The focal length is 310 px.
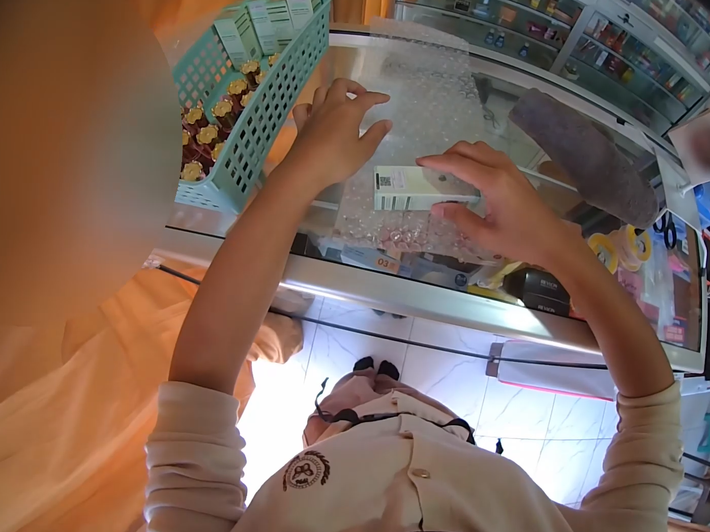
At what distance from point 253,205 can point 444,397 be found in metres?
1.206

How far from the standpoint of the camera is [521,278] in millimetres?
417

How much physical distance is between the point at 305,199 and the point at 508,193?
16.1cm

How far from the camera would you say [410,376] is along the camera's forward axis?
1.217 metres

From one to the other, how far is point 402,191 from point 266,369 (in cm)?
102.9

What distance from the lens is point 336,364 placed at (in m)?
1.221

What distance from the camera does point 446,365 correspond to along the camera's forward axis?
1.230m

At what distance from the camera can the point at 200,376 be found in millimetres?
230

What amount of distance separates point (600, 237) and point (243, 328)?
59.0 cm

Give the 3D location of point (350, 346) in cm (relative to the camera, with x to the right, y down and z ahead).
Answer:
(-2.0, 32.9, 125.2)

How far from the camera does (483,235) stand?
23.8 cm

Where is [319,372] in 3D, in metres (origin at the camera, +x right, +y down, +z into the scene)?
(-0.148, 0.431, 1.214)

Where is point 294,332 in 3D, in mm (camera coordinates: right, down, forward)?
(-237, 260, 1194)

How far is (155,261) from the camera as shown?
12.07 inches

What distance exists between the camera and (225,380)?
246 mm

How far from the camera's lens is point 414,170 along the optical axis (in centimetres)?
26.2
